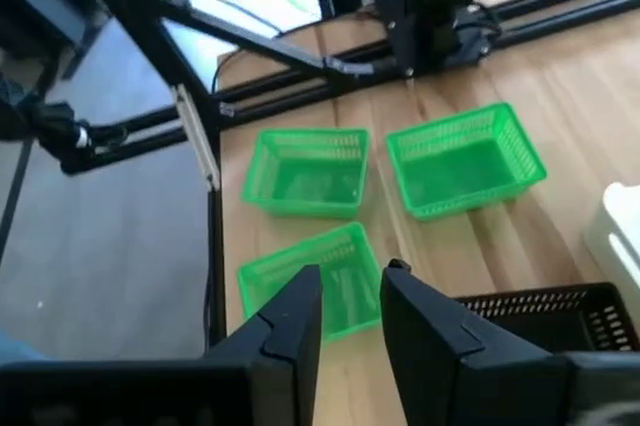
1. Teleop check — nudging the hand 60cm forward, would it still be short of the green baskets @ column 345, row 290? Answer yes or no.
no
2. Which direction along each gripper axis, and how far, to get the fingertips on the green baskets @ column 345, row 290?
2.3cm to the right; 18.9cm down; 30.0cm forward
